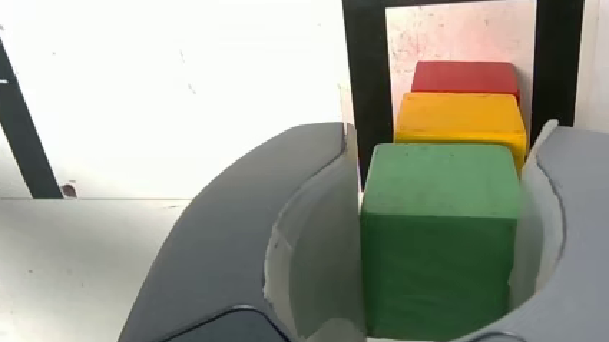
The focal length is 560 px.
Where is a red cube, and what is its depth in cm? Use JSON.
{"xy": [434, 76], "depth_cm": 22.3}
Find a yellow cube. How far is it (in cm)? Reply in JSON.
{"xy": [432, 116], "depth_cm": 18.3}
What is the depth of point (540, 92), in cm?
24.1
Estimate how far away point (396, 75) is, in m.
0.248
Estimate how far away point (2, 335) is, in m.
0.376
